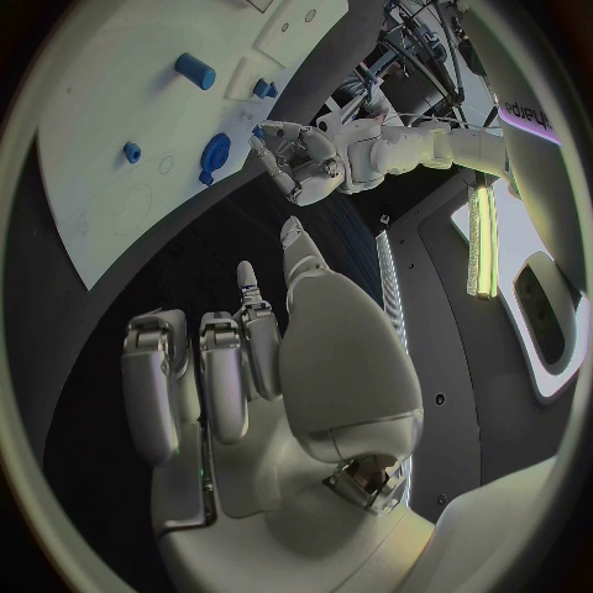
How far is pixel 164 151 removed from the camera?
135mm

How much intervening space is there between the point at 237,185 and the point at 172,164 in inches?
15.10

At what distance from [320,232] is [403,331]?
4.134 feet

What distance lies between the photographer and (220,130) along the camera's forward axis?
0.201m

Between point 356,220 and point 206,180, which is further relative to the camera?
point 356,220

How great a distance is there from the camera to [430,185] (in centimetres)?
204.1

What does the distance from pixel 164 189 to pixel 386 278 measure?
97.83 inches

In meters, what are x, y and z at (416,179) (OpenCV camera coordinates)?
(2.034, -1.514, 2.035)

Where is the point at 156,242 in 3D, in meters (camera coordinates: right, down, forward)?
(-0.268, -0.082, 0.257)

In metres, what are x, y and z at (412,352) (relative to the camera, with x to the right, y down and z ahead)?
(1.198, 0.464, 1.388)

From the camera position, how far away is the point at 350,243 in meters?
1.761

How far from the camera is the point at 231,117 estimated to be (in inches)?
7.82

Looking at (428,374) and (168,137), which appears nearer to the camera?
(168,137)

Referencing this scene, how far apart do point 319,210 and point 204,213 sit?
1248 millimetres

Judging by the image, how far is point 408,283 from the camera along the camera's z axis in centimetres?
180.8

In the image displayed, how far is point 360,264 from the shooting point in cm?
179.9

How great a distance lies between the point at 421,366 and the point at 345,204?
70.95 inches

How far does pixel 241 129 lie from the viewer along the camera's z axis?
24.7cm

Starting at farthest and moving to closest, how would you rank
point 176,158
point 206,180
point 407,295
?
point 407,295
point 206,180
point 176,158

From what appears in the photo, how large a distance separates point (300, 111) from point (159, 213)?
0.487 m

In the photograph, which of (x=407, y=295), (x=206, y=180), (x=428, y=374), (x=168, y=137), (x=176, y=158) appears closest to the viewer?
(x=168, y=137)

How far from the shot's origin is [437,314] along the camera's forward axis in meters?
1.339

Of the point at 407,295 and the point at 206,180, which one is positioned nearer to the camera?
the point at 206,180
